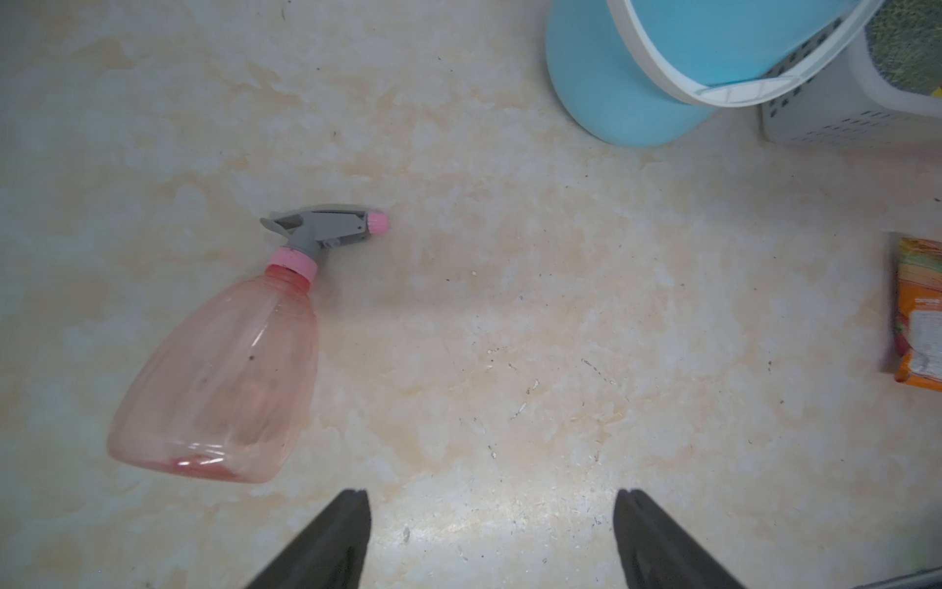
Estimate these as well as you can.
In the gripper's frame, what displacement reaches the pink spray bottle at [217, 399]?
14.2 centimeters to the left / 3.1 centimeters down / 7.5 centimeters forward
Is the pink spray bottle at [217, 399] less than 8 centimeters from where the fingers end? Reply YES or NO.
NO
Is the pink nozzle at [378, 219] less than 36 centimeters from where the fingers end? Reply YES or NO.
YES
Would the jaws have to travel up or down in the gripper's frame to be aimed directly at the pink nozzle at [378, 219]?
up
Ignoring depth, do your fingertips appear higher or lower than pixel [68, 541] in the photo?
higher
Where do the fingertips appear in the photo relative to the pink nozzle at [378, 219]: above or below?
below
